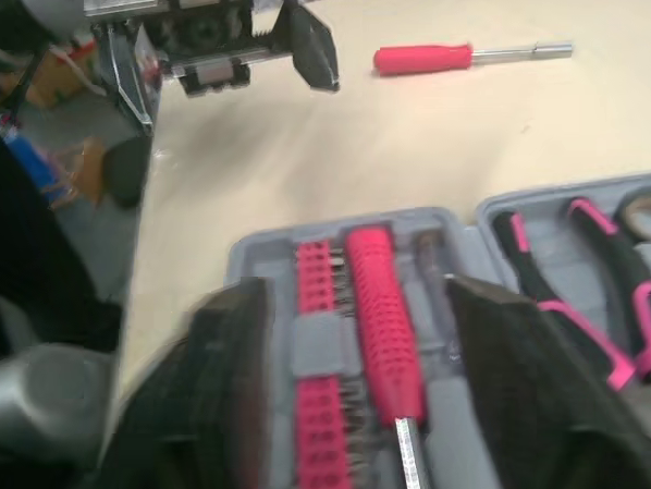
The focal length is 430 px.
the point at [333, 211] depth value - 261 millimetres.
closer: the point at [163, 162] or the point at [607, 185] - The point at [607, 185].
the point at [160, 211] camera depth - 290 millimetres.
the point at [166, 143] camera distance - 358 millimetres.
